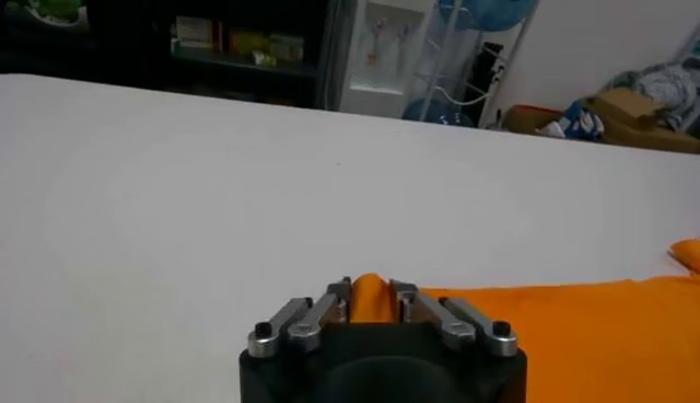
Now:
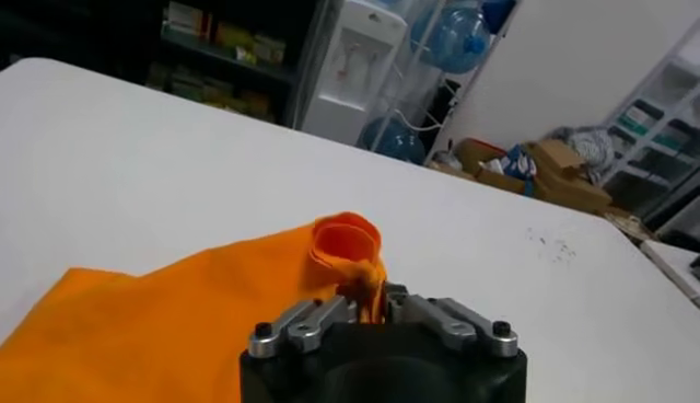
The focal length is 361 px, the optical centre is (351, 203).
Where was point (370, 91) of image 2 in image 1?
[405, 71]
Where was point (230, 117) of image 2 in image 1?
[273, 111]
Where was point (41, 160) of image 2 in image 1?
out of view
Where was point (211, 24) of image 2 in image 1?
[222, 33]
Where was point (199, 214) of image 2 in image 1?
[264, 266]
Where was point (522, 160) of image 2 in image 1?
[585, 117]
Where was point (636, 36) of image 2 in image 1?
out of view
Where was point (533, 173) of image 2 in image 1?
[600, 130]
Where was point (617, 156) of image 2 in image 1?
[698, 92]
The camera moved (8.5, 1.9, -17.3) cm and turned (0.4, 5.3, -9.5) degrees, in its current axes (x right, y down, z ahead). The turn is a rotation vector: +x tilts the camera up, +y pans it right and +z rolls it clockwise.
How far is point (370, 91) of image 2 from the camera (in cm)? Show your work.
Match in image 1: (405, 71)
Lens distortion: small
With the camera's turn undone = (405, 71) rotated by (-0.4, -5.3, 9.5) degrees = (392, 83)
Parallax in x = 392 - 370 = 22 px
Pixels from centre = 392 - 351 = 41 px
Depth = (focal length * move right - pixels from centre * move ahead) / parallax = (361 * 8.5 - 41 * (-17.3)) / 22 = (3068.5 - (-709.3)) / 22 = 3777.8 / 22 = 171.7 cm
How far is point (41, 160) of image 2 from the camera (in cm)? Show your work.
Match in image 1: out of view, so can't triangulate
Estimated depth ~ 36.8 cm
